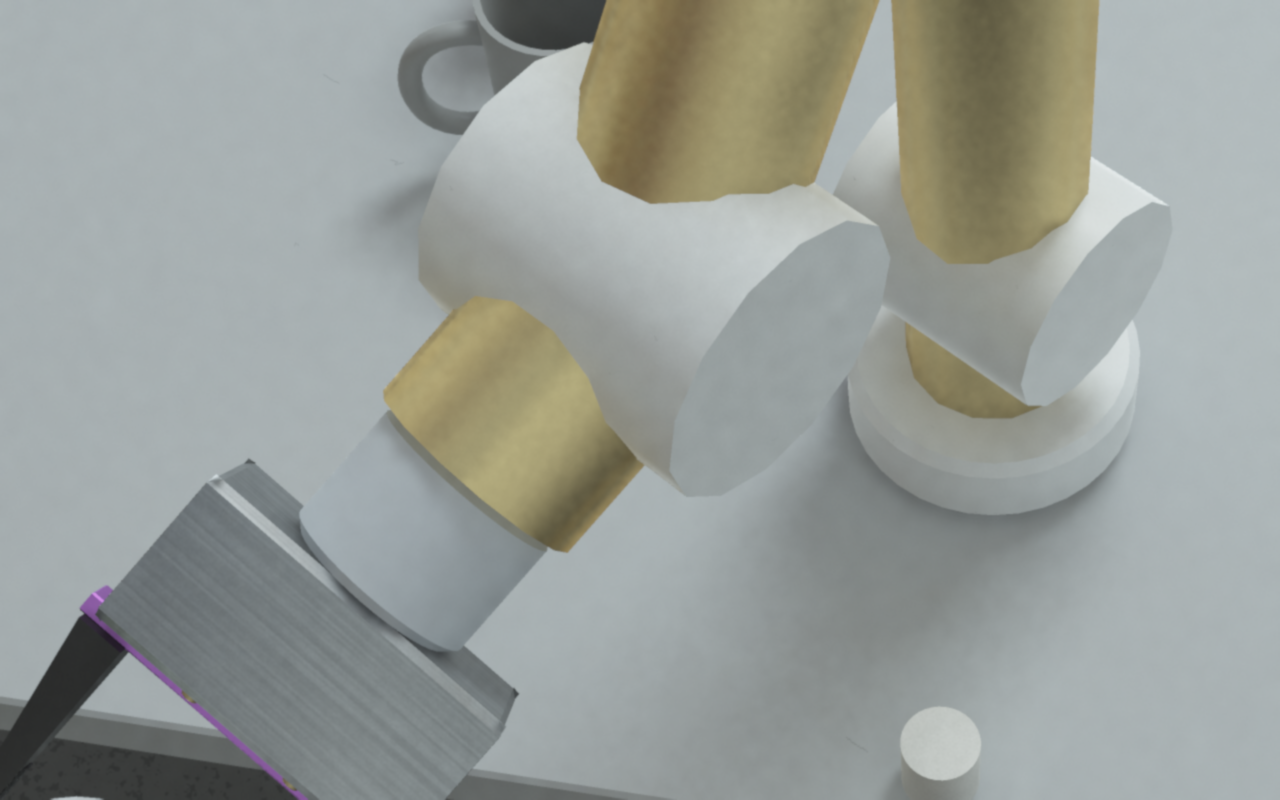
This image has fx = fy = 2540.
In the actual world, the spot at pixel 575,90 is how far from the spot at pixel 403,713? 16.3 cm
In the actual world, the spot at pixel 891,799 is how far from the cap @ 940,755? 3.4 cm
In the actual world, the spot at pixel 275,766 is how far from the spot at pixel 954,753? 30.2 cm
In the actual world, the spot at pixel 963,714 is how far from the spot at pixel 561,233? 32.2 cm
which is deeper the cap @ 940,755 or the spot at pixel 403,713 the cap @ 940,755
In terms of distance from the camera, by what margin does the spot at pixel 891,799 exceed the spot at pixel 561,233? 27.0 cm
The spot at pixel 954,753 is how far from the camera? 86.8 cm
